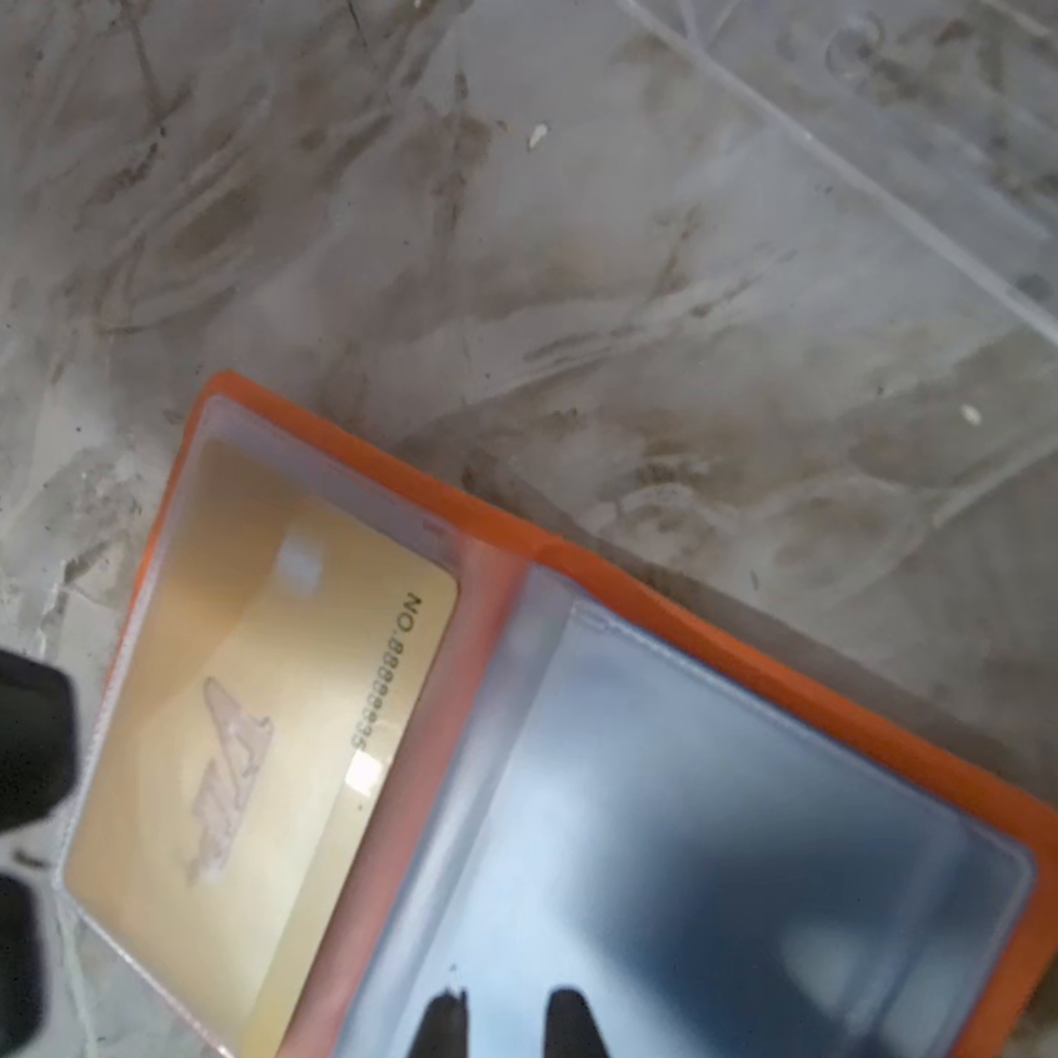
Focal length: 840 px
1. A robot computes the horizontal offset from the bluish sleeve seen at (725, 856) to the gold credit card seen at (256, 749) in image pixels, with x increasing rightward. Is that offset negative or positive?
Negative.
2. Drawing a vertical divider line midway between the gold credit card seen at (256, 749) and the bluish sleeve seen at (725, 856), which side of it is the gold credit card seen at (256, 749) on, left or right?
Left.
